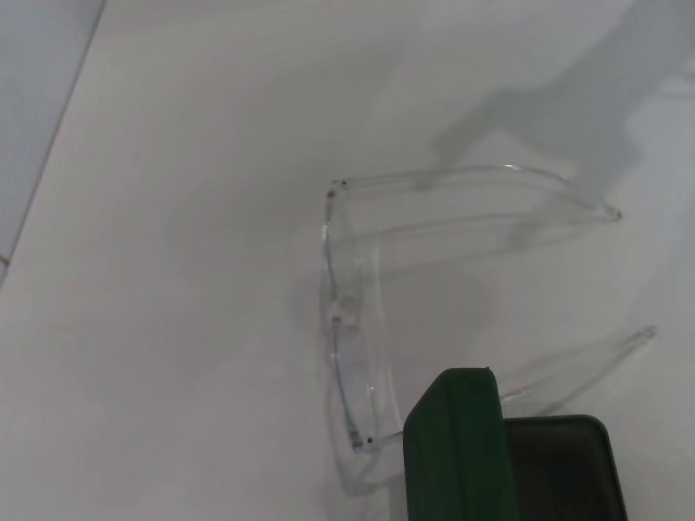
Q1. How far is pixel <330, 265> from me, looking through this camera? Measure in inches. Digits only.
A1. 14.8

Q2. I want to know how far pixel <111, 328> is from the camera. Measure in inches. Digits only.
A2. 15.7

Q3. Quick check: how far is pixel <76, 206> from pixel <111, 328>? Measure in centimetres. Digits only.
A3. 11.3

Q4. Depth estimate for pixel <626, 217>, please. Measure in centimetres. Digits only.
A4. 33.7

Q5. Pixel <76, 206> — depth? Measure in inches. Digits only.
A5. 18.4

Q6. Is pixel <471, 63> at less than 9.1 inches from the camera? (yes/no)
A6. No

